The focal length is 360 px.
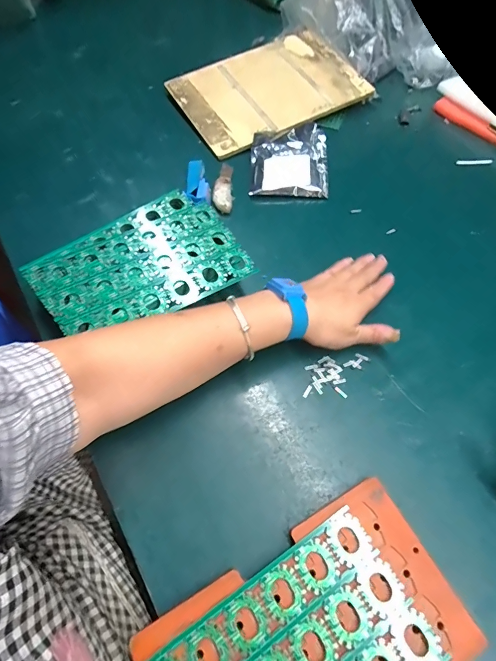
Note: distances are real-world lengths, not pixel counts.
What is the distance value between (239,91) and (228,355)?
0.534 m

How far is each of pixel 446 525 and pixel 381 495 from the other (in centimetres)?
6.7

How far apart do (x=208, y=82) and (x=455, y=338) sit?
59.5cm

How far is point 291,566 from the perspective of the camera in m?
0.297

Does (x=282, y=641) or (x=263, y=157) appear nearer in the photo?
(x=282, y=641)

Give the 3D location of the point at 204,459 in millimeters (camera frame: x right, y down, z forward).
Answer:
(-42, 127, 353)

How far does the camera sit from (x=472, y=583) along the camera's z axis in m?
0.309

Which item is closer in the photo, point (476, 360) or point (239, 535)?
point (239, 535)

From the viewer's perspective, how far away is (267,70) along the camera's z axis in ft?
2.151

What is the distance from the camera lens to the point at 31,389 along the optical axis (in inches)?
9.07

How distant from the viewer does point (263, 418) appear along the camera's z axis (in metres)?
0.372

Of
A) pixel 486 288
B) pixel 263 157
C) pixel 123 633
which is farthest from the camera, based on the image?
pixel 263 157

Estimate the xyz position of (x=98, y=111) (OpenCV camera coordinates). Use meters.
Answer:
(-0.272, -0.398, 0.655)

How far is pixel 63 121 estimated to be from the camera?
2.054 ft

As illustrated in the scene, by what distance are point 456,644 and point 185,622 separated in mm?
209

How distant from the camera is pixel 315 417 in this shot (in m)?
0.374

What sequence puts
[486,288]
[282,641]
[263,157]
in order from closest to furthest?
[282,641], [486,288], [263,157]

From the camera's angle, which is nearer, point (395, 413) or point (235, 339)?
point (235, 339)

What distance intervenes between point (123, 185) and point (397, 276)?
413 mm

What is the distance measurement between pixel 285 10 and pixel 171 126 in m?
0.372

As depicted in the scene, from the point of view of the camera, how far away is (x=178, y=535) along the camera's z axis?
12.80 inches

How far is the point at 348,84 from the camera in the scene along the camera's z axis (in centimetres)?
63.2

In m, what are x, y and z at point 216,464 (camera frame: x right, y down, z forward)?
(-0.030, 0.131, 0.353)
